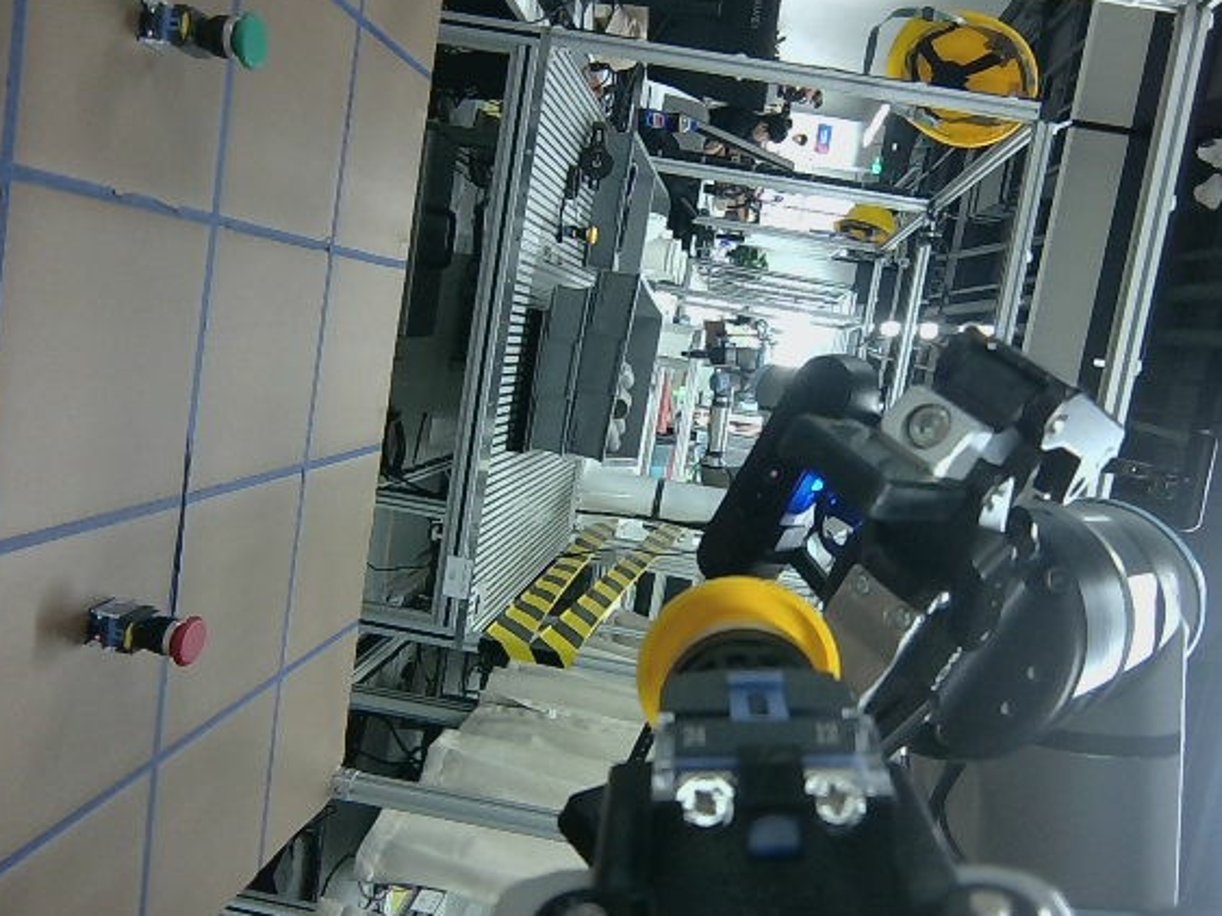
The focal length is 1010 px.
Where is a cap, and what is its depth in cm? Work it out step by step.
Pixel: (248, 33)
Opposite edges: (249, 14), (249, 68)
Apparent span = 68 - 14 = 54 px
Real span: about 3.6 cm
Distance = focal length * real span / apparent span = 1010 * 3.6 / 54 = 67.3 cm
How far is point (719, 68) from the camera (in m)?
1.873
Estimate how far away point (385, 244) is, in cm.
121.9
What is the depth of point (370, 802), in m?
1.403
